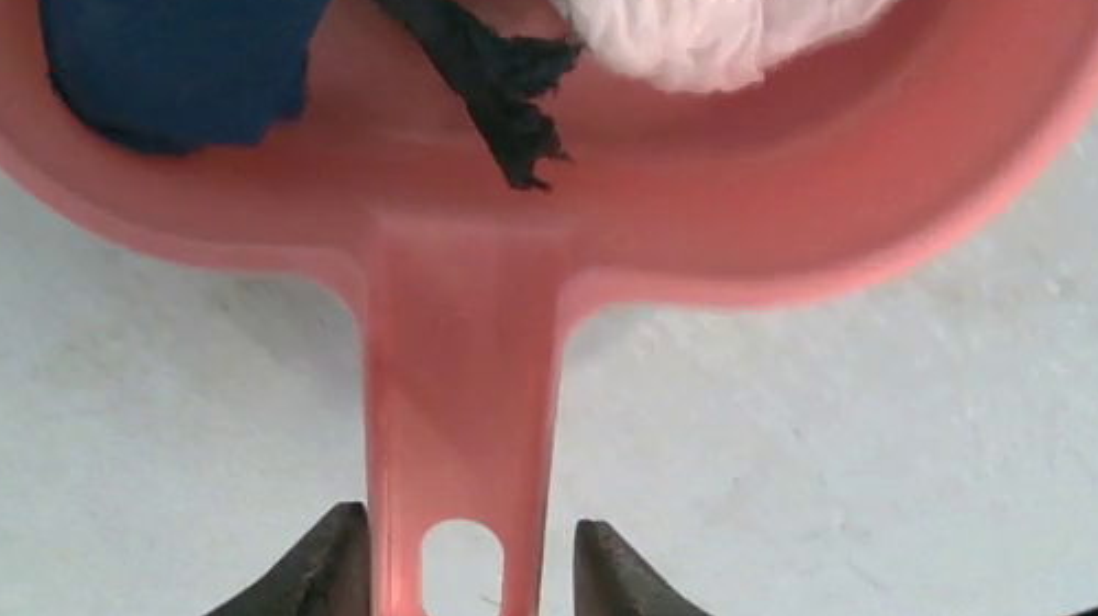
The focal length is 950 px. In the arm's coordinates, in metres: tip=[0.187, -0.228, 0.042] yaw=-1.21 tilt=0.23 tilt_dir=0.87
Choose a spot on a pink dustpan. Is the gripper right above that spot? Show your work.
Pink dustpan: at (769, 194)
Where the gripper would land: (470, 541)
Gap right in the picture ≈ 0.039 m
Gap up in the picture ≈ 0.052 m
Picture right, in the arm's axes = (cos(yaw), sin(yaw)) = (cos(-1.21), sin(-1.21)) = (0.353, -0.936)
Picture up, in the arm's axes = (-sin(yaw), cos(yaw)) = (0.936, 0.353)
Move = gap right × picture right + gap up × picture up = 0.039 × (0.353, -0.936) + 0.052 × (0.936, 0.353) = (0.062, -0.018) m
Target = tip + move = (0.187, -0.228) + (0.062, -0.018) = (0.249, -0.246) m
Distance to move = √(0.062² + (-0.018)²) = 0.065 m
Lined up (within 0.02 m)? 0.065 ≥ 0.02, so no
